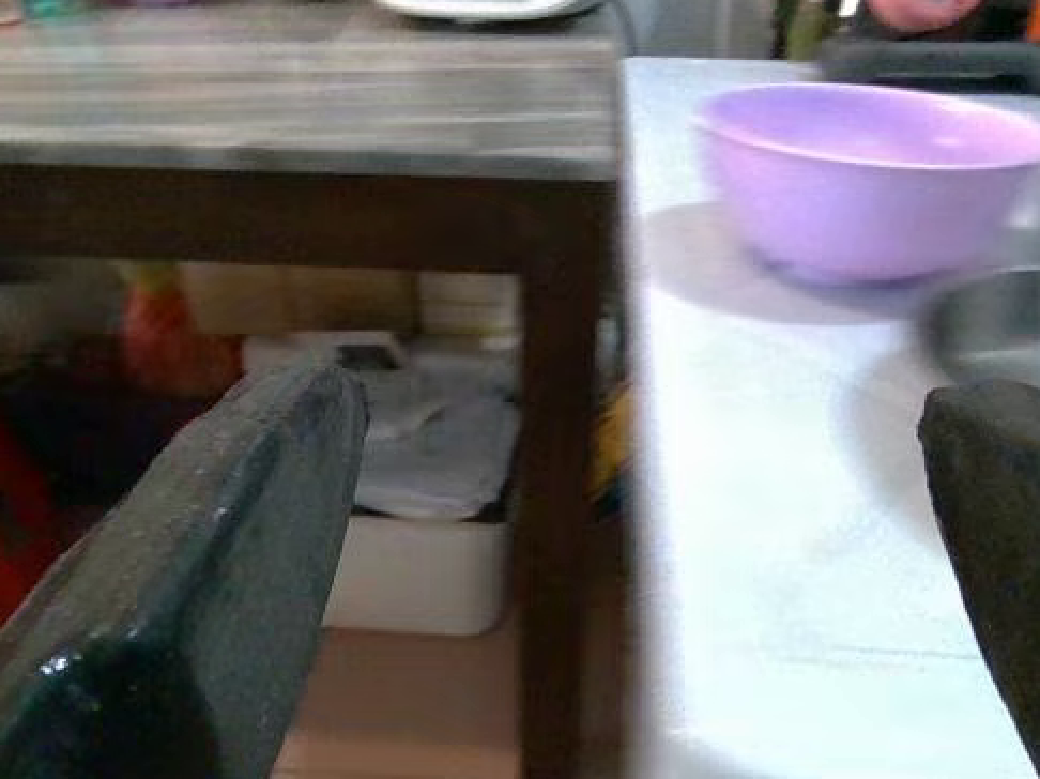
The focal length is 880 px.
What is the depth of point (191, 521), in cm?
6.4
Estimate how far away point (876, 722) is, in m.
0.177
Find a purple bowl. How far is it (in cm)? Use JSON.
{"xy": [850, 185], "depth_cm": 31.7}
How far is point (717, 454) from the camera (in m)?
0.263
